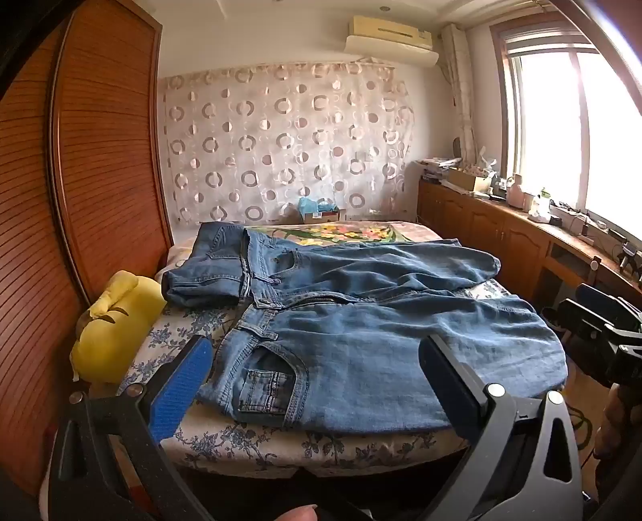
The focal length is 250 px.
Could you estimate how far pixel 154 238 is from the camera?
1.042 meters

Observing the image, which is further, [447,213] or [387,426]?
[447,213]

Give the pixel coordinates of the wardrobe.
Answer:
[108,152]

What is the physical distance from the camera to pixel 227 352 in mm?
273

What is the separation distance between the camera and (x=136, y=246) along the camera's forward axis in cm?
88.9

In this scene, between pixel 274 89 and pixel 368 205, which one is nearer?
pixel 274 89

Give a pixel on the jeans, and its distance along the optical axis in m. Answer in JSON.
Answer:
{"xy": [361, 329], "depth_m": 0.334}

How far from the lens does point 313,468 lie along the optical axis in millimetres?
191

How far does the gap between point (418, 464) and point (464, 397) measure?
0.229m

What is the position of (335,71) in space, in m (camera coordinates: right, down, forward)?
(0.168, -1.646, 1.577)

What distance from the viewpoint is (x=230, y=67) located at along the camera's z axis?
4.765ft

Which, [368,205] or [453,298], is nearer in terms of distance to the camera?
[453,298]

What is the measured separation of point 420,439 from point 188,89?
2.427 meters

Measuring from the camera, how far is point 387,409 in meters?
0.214

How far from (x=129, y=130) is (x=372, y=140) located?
180.7cm

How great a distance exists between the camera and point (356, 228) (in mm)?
1447

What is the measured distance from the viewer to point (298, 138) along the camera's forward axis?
1.825 m

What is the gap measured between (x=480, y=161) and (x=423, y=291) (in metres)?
1.908

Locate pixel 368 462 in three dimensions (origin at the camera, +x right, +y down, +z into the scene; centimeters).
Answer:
(5.3, 19.5, 19.3)
